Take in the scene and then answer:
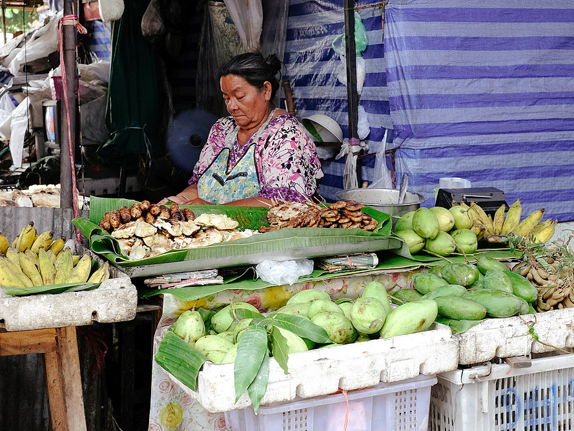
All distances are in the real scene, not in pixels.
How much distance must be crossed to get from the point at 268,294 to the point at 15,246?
3.41 ft

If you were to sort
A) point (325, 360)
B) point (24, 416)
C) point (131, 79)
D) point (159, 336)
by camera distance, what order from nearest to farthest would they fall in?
1. point (325, 360)
2. point (159, 336)
3. point (24, 416)
4. point (131, 79)

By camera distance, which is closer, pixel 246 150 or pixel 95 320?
pixel 95 320

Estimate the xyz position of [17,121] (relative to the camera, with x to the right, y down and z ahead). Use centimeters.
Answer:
(-238, -83, 530)

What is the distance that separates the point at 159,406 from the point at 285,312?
0.72 m

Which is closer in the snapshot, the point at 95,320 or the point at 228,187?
the point at 95,320

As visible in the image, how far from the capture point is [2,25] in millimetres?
5368

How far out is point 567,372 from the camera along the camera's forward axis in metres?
2.15

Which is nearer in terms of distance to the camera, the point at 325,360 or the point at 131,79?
the point at 325,360

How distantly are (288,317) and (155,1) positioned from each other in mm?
4401

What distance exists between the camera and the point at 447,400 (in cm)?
211

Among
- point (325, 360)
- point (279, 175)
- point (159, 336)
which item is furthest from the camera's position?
point (279, 175)

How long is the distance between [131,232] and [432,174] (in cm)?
209

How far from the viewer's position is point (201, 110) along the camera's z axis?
571 centimetres

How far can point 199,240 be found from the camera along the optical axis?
252cm

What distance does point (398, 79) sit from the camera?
369 centimetres

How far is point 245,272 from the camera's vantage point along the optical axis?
2.43 meters

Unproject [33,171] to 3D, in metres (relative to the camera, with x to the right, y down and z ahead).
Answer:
(-2.25, -0.39, 5.31)

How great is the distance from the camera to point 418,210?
2.75 metres

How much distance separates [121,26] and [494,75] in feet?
10.8

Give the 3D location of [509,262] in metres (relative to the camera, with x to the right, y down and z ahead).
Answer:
(1.02, 0.22, 2.77)

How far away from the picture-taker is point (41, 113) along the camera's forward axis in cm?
549

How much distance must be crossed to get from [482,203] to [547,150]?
4.35 feet
